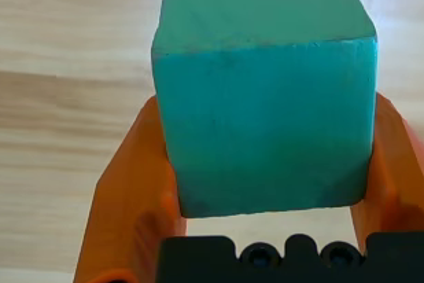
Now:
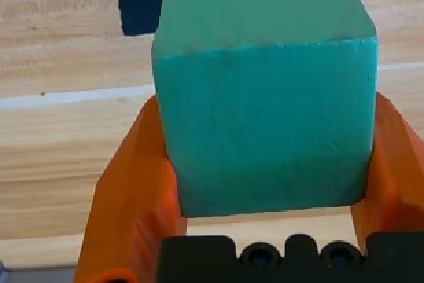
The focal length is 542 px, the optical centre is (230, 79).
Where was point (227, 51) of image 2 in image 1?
moved
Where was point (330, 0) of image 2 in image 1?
on the gripper
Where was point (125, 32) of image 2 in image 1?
hidden
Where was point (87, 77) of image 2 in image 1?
out of view
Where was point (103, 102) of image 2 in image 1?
out of view
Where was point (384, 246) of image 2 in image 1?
on the gripper
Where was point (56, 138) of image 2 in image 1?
out of view
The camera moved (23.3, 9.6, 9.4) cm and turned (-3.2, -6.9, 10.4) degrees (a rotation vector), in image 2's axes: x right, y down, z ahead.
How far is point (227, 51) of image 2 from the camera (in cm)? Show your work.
Same point in image 1: it moved, so can't triangulate
Depth ~ 9.6 cm
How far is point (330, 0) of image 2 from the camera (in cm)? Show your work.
Same point in image 1: it moves with the camera, so can't triangulate
Depth ~ 10.8 cm
